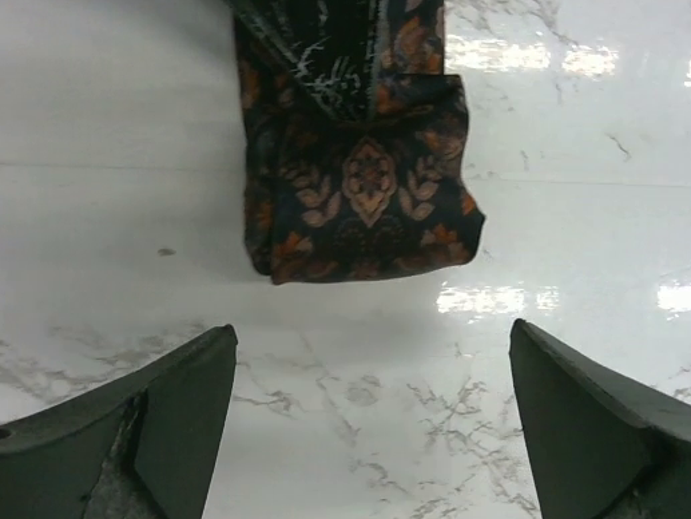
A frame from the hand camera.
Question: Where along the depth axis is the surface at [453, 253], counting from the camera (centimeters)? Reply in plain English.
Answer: The surface at [453, 253] has a depth from the camera of 14.3 centimeters.

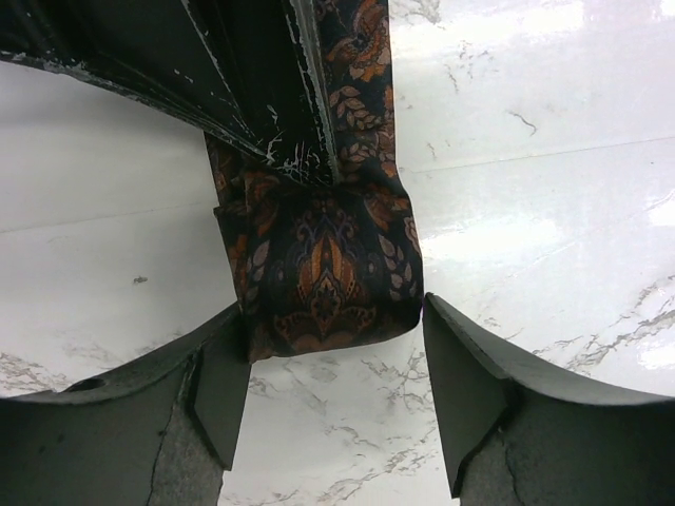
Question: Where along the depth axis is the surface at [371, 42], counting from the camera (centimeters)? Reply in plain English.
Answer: The surface at [371, 42] has a depth from the camera of 14.5 centimeters.

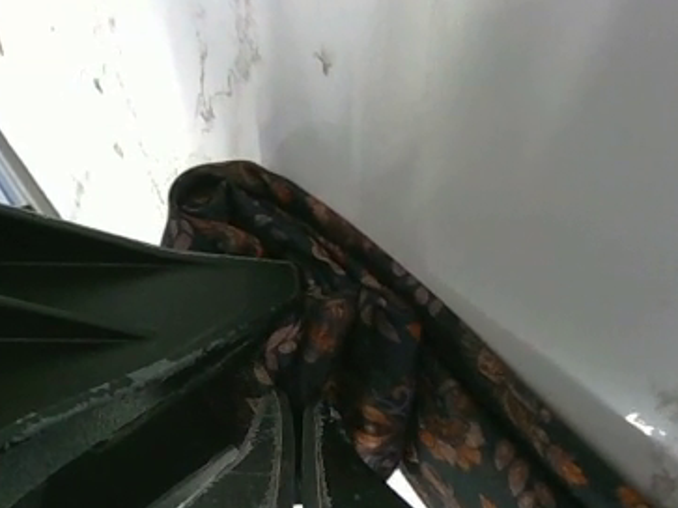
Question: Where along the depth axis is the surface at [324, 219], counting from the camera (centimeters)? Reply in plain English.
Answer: The surface at [324, 219] has a depth from the camera of 15.9 centimeters.

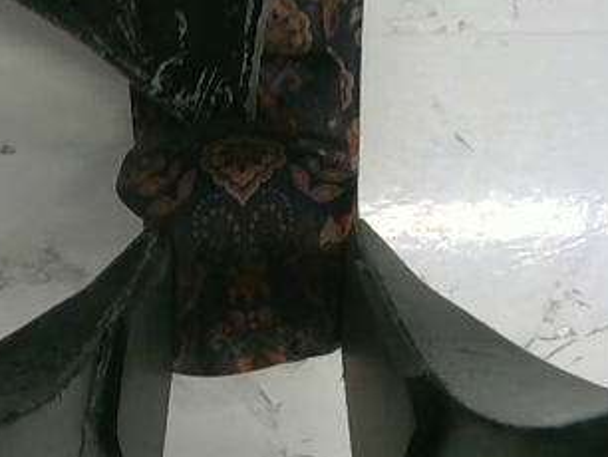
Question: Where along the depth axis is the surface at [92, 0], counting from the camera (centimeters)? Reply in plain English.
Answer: The surface at [92, 0] has a depth from the camera of 13.8 centimeters.

